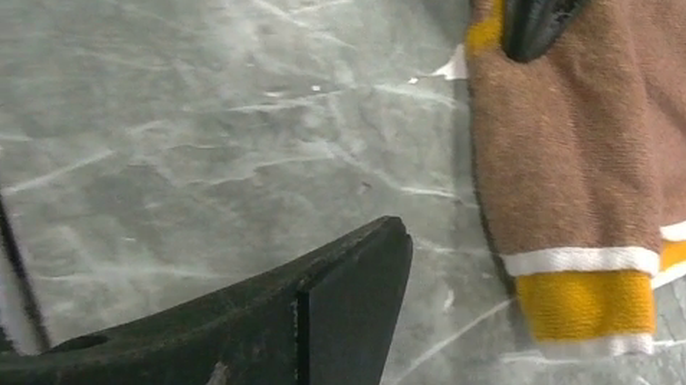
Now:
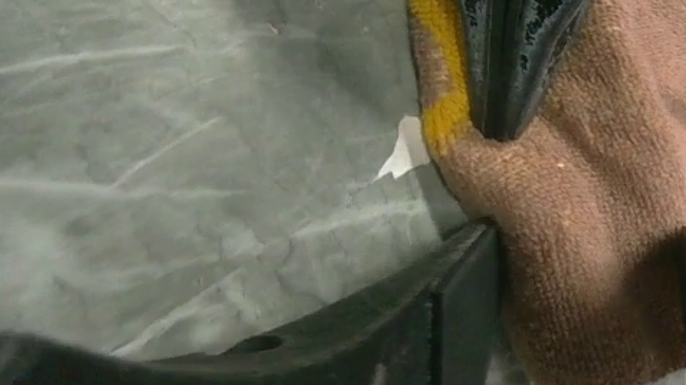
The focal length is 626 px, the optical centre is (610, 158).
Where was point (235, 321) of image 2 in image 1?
[329, 121]
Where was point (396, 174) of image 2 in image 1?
[447, 77]
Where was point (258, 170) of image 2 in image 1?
[365, 38]
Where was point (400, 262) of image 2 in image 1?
[437, 136]
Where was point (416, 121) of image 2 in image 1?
[468, 50]
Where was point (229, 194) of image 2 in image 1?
[345, 45]
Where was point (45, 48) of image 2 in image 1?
out of view
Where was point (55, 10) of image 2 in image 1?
out of view
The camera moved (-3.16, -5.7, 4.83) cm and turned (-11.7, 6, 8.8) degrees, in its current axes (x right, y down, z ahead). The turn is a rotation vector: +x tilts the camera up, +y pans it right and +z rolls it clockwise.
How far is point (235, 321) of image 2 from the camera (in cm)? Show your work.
Same point in image 1: (329, 121)
Lens distortion: small
Corrected for the turn = (329, 121) rotated by (11.7, -6, -8.8) degrees = (224, 37)
Disparity in y = 37 - 321 = -284 px
Pixels from centre = 37 - 158 = -121 px
Depth = (focal length * move down - pixels from centre * move ahead) / disparity = (626 * (-5.7) - (-121) * 4.83) / (-284) = (-3568.2 - (-584.43)) / (-284) = -2983.77 / (-284) = 10.5 cm
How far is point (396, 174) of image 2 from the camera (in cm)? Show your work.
Same point in image 1: (447, 77)
Lens distortion: small
Corrected for the turn = (447, 77) rotated by (11.7, -6, -8.8) degrees = (344, -29)
Disparity in y = -29 - 174 = -203 px
Pixels from centre = -29 - 158 = -187 px
Depth = (focal length * move down - pixels from centre * move ahead) / disparity = (626 * (-5.7) - (-187) * 4.83) / (-203) = (-3568.2 - (-903.21)) / (-203) = -2664.99 / (-203) = 13.1 cm
